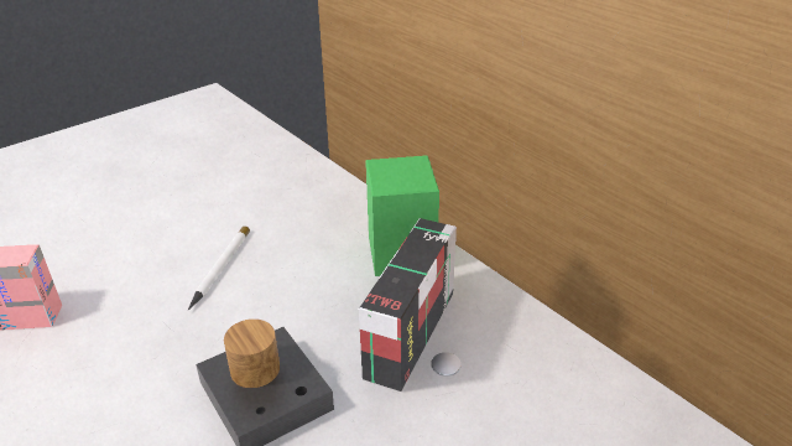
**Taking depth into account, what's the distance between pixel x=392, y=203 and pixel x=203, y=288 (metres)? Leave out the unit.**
0.174

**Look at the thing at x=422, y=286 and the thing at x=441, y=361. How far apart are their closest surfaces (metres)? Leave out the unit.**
0.010

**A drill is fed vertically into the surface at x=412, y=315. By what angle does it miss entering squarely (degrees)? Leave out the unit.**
89

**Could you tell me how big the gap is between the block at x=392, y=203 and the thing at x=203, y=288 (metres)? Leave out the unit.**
0.111

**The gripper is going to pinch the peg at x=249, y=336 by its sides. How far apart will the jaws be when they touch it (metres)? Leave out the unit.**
0.035

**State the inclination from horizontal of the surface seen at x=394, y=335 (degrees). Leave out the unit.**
90

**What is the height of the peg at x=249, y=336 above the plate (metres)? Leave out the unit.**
0.032

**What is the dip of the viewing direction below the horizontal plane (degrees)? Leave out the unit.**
36

